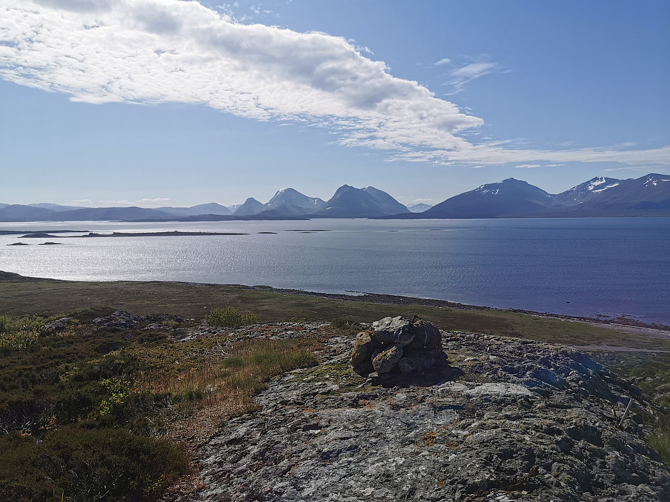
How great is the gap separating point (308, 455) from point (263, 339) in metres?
16.6

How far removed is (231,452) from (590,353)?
4079cm

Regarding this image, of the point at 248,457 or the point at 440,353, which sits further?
the point at 440,353

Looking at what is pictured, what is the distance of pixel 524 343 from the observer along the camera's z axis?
1764 cm

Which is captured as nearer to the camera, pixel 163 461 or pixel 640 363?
pixel 163 461

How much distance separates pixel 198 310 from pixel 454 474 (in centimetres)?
5593

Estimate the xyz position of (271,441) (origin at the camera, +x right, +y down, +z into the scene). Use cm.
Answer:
(-186, 554, 1036)

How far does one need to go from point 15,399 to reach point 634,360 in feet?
145

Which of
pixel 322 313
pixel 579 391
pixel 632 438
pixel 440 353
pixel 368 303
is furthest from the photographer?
pixel 368 303

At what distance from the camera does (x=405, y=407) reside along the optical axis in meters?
11.0

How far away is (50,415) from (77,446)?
4.58m

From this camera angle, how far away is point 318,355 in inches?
720

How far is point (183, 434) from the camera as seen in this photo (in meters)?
11.7

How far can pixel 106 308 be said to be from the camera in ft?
127

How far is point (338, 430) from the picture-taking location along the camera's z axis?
10156mm

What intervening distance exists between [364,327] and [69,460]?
65.6ft

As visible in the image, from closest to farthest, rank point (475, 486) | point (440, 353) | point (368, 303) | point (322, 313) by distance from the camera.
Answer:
point (475, 486)
point (440, 353)
point (322, 313)
point (368, 303)

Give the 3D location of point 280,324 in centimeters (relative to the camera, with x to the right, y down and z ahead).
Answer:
(-477, 646, 3111)

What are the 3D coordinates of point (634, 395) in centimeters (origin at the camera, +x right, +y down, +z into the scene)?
(1159, 562, 1381)

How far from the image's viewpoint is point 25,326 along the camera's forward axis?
103 feet

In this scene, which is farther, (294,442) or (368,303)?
(368,303)

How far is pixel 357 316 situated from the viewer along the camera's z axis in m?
54.4

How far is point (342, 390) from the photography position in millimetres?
13164
